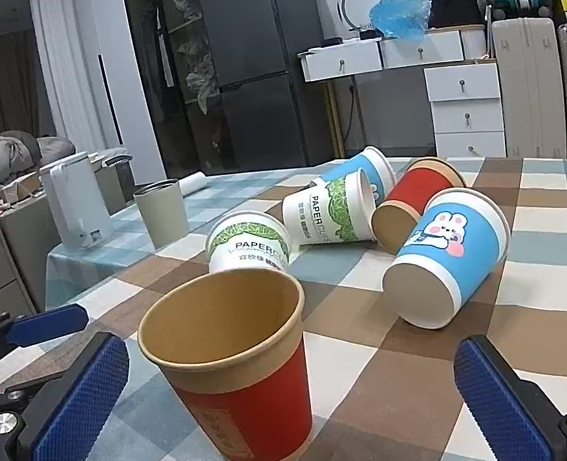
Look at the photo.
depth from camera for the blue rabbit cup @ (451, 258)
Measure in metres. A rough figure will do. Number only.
0.22

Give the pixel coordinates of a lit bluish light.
Not visible

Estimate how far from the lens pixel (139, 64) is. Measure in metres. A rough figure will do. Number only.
2.78

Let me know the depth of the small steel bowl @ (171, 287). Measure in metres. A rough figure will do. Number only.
No small steel bowl in view

